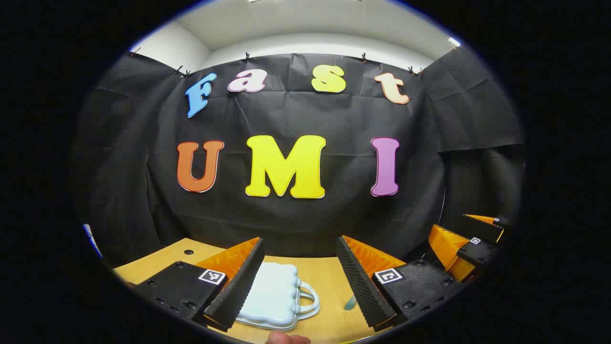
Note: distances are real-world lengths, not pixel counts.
1. Could you work out the distance between pixel (195,198) and pixel (280,219)? No need to be exact. Tell me briefly.
Pixel (280,219) lies at a distance from pixel (195,198) of about 40cm.
2. depth of pixel (392,166)
No need to be exact. Tell me briefly.
Looking through the camera, pixel (392,166) is about 54cm away.
3. Work out how far pixel (280,219) is from the camera's viewpoint. No need to be exact. Tell me briefly.
Pixel (280,219) is at a depth of 55cm.
4. What is the direct line distance between pixel (312,98) and pixel (300,127)? No need to be exact. Answer in a sentence.
The direct distance between pixel (312,98) and pixel (300,127) works out to 15cm.
5. how far away is pixel (312,98) from the camera in this shot
No need to be exact. Tell me briefly.
From the viewpoint of this photo, pixel (312,98) is 53cm away.
6. Does the gap between the lens and pixel (424,204) exceed 29cm? Return a boolean.
True
7. Estimate the distance from the camera to pixel (195,198). No need to be exact. Answer in a sentence.
From where the picture was taken, pixel (195,198) is about 53cm away.
